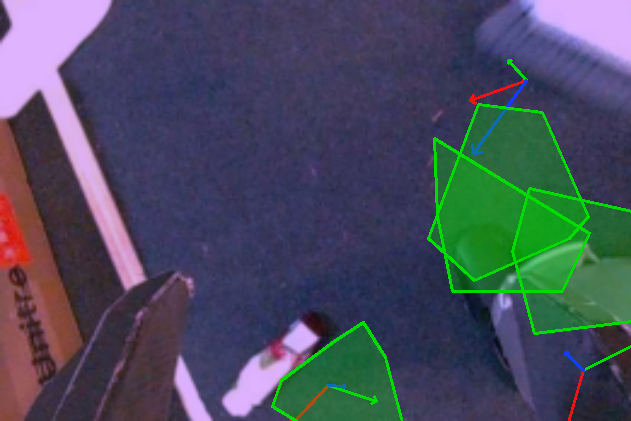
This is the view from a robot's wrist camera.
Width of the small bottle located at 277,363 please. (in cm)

4 cm.

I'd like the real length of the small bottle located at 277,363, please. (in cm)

16 cm.

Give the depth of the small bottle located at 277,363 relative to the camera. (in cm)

64 cm.

